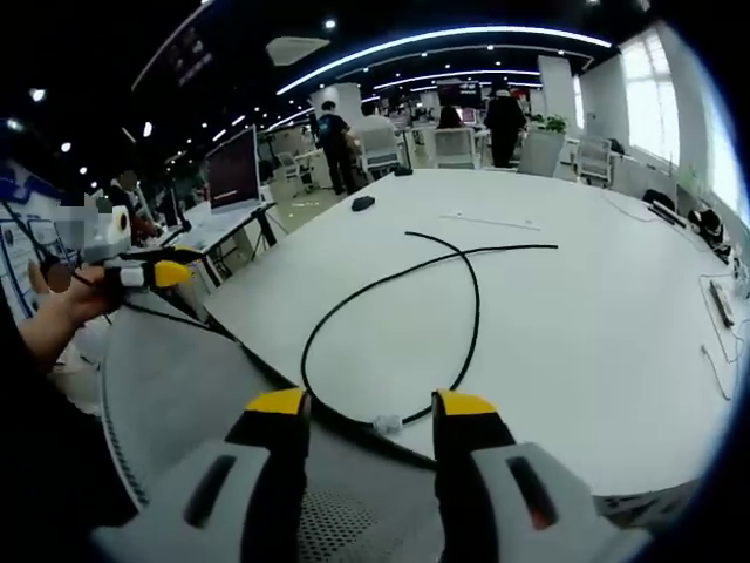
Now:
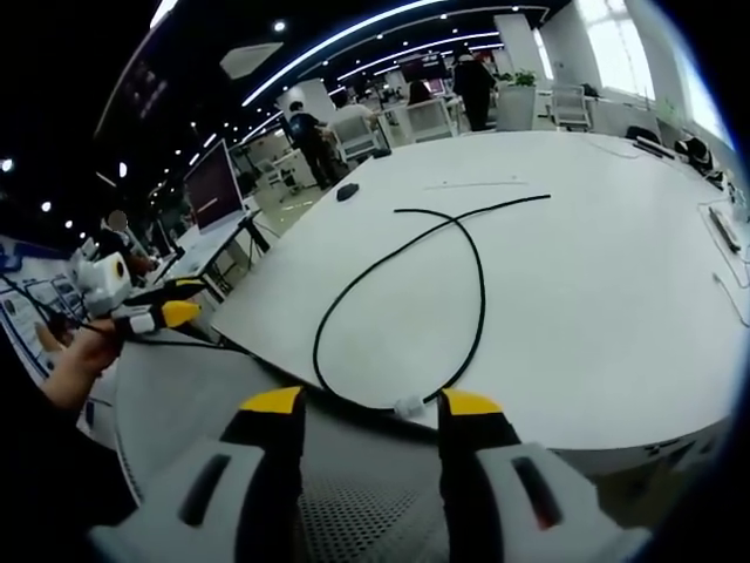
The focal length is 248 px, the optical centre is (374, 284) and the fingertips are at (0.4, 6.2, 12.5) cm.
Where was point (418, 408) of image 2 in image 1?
[396, 428]
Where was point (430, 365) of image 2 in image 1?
[415, 387]
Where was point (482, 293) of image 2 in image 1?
[475, 330]
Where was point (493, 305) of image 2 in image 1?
[484, 342]
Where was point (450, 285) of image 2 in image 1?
[446, 317]
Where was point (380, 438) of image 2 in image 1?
[358, 450]
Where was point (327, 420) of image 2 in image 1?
[313, 425]
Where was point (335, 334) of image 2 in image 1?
[327, 344]
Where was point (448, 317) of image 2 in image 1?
[439, 346]
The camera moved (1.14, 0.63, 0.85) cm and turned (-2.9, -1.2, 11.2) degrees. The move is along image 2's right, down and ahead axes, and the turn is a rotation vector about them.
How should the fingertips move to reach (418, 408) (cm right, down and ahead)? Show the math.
Match in image 1: (396, 428)
Lens distortion: too large to triangulate
Depth by eye ≈ 24.7 cm
Right of the camera ≈ 4.9 cm
Down from the camera ≈ 13.7 cm
Offset = (right, down, depth) - fingertips = (4.9, 13.7, 24.7) - (0.4, 6.2, 12.5) = (4.5, 7.5, 12.2) cm
Would the fingertips close on that exact spot? no
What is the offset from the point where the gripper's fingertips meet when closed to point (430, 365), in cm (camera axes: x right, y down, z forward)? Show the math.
Match in image 1: (415, 387)
Lens distortion: small
Without the rotation = (415, 387) rotated by (2.9, 1.2, -11.2) degrees = (437, 363)
Disparity in x = 437 - 430 = 7 px, too small to triangulate
Depth by eye ≈ 28.1 cm
Right of the camera ≈ 6.8 cm
Down from the camera ≈ 9.7 cm
Offset = (right, down, depth) - fingertips = (6.8, 9.7, 28.1) - (0.4, 6.2, 12.5) = (6.4, 3.5, 15.6) cm
Would the fingertips close on that exact spot? no
